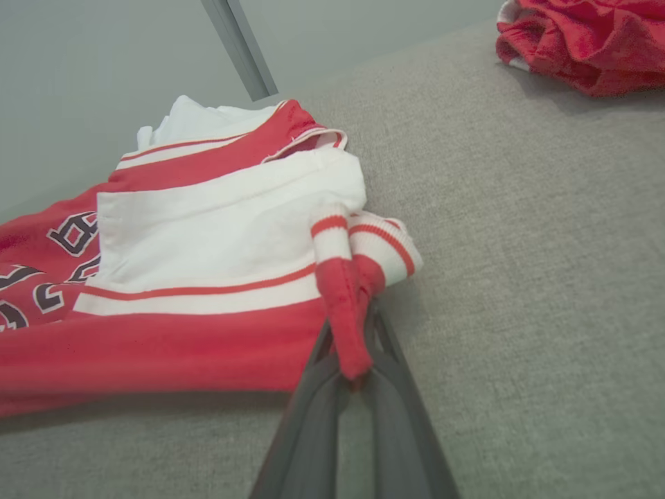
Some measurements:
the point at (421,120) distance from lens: 21 centimeters
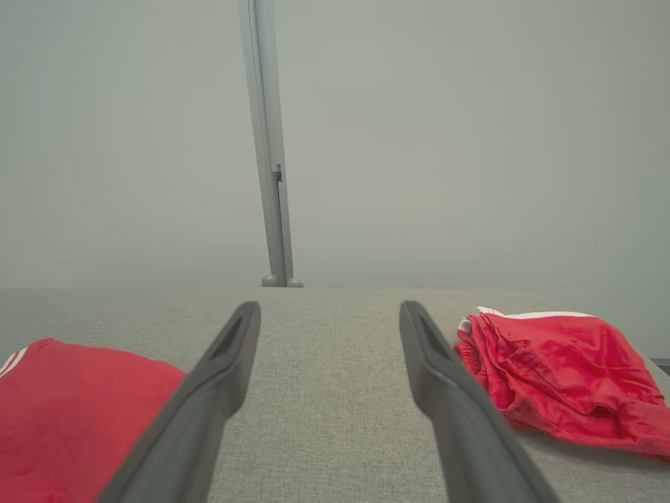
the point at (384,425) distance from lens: 27 centimeters
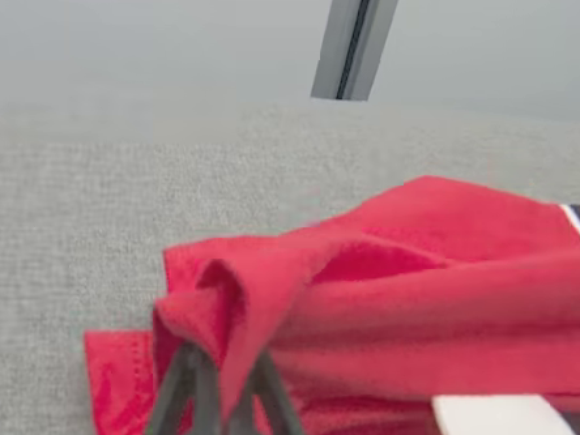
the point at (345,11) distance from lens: 69 centimeters
